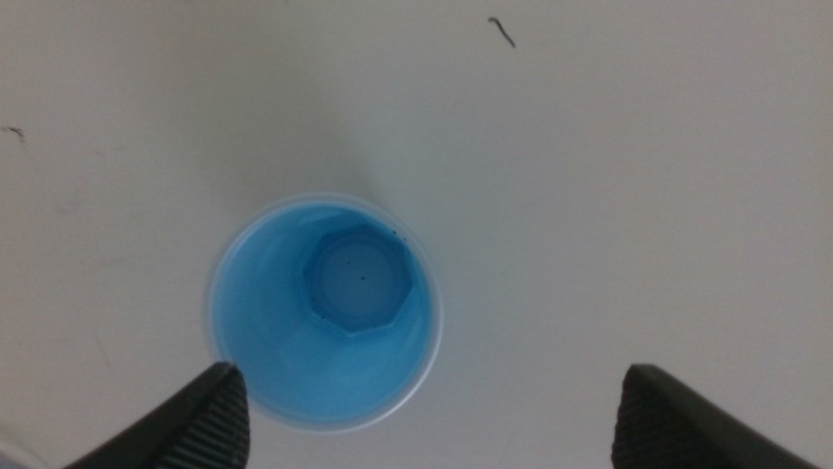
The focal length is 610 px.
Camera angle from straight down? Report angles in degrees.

~4°.

